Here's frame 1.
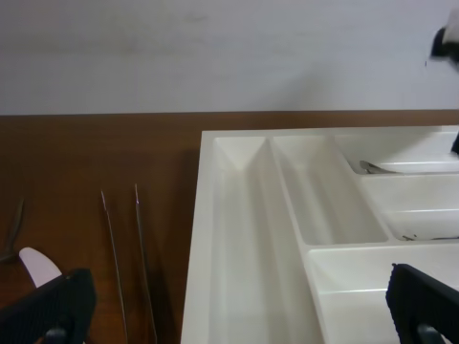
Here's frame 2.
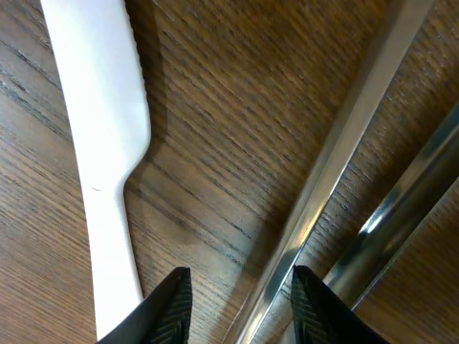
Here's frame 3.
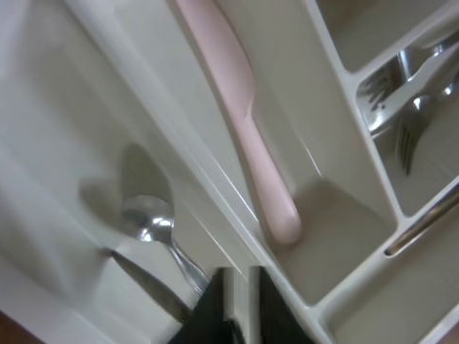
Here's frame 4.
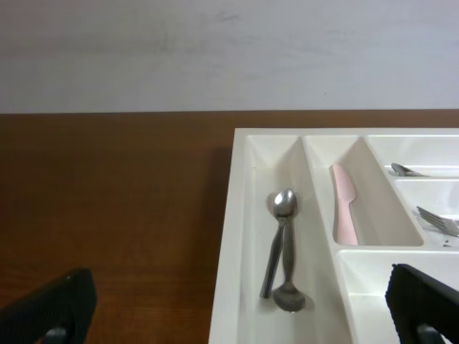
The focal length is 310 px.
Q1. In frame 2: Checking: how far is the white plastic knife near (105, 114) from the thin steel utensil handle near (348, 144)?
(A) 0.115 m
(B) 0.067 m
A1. B

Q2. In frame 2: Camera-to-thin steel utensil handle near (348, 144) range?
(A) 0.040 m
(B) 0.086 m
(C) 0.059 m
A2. B

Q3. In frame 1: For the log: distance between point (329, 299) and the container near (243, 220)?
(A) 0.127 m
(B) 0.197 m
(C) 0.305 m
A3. A

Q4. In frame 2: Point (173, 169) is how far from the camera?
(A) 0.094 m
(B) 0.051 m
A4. A

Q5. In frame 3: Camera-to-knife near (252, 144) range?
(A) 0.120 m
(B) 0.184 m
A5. B

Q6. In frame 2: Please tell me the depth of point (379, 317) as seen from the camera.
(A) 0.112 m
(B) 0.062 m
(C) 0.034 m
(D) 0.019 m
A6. A

